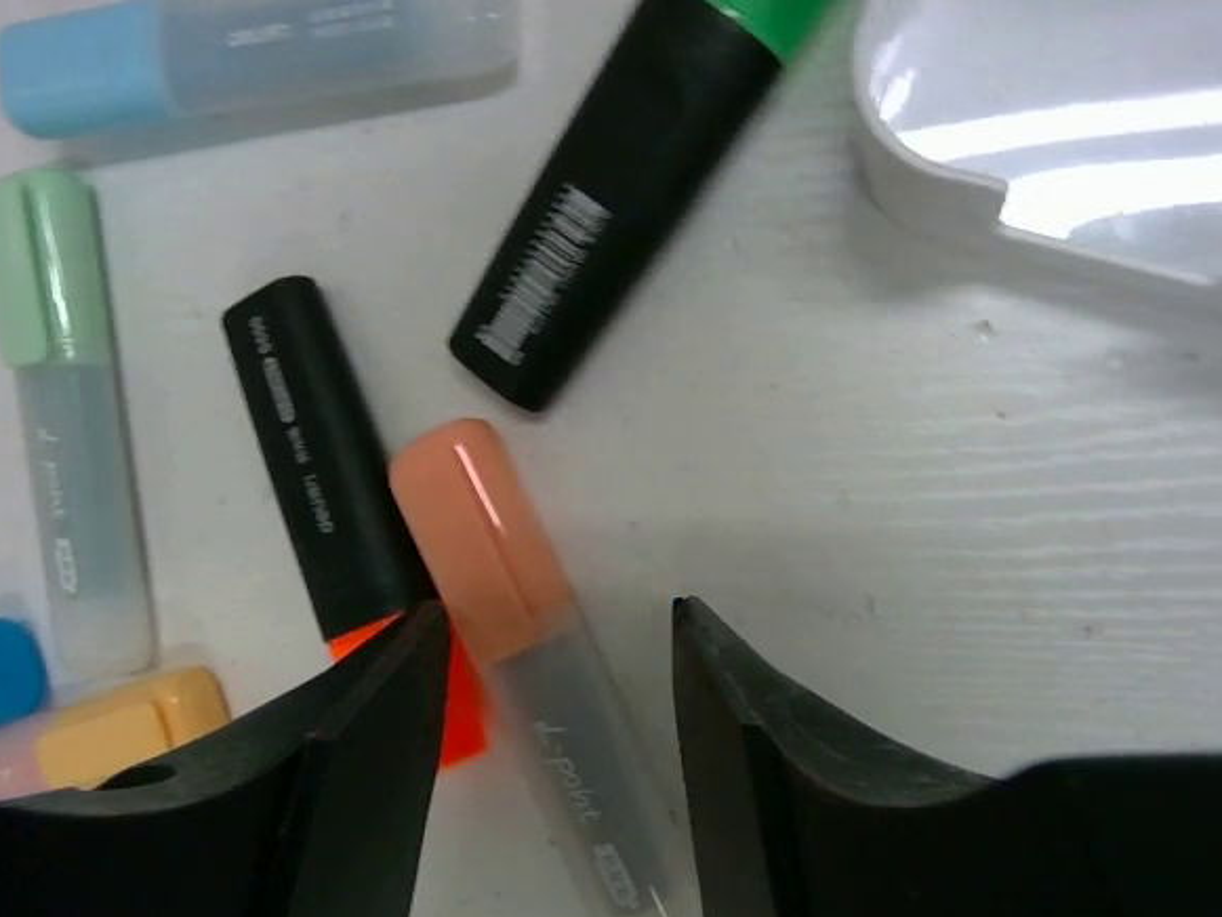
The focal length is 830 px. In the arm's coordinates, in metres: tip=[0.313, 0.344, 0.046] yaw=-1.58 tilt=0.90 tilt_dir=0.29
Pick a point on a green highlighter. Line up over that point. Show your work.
Green highlighter: at (695, 64)
Where the gripper would land: (590, 606)
Error right in the image ≈ 0.026 m
Error up in the image ≈ 0.092 m
Image right, in the arm's axes = (cos(yaw), sin(yaw)) = (cos(-1.58), sin(-1.58)) = (-0.009, -1.000)
Image up, in the arm's axes = (-sin(yaw), cos(yaw)) = (1.000, -0.009)
Move = error right * image right + error up * image up = 0.026 * (-0.009, -1.000) + 0.092 * (1.000, -0.009) = (0.092, -0.027) m
Goal = tip + move = (0.313, 0.344) + (0.092, -0.027) = (0.405, 0.317) m
Length of the move = sqrt(0.092^2 + (-0.027)^2) = 0.096 m
Lined up already (within 0.02 m)? 0.096 >= 0.02, so no
